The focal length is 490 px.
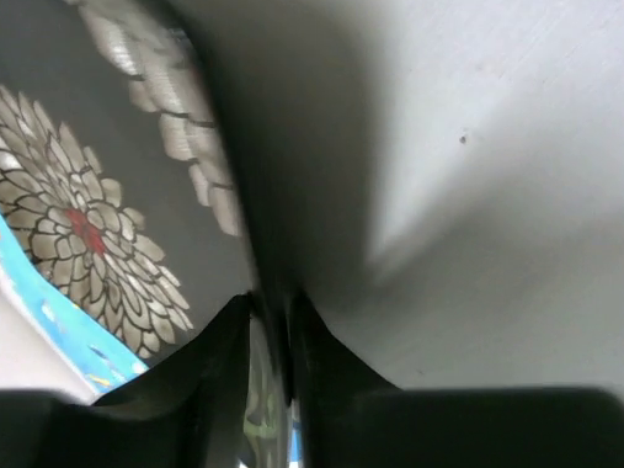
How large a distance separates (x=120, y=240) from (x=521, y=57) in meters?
0.164

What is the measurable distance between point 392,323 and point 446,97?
0.068 meters

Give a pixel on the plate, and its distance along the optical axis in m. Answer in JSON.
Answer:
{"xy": [65, 186], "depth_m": 0.193}

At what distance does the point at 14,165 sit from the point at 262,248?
14.2cm

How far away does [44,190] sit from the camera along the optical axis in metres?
0.211

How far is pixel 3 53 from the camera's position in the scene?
15.0 centimetres

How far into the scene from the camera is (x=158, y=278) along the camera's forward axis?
189 millimetres

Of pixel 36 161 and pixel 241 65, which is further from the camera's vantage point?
pixel 36 161

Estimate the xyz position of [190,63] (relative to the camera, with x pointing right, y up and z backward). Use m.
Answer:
(-0.027, 0.037, -0.105)

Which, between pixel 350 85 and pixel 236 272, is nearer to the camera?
pixel 350 85

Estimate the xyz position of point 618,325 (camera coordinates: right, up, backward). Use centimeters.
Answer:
(5.6, -1.7, -9.1)

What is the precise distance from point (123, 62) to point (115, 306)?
15.3 centimetres

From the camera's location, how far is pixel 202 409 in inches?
2.62

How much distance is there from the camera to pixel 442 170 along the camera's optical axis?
9.4 cm

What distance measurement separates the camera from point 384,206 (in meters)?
0.108

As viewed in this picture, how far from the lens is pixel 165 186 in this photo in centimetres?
14.2

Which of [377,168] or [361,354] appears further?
[361,354]

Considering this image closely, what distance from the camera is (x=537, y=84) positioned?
7.4 centimetres
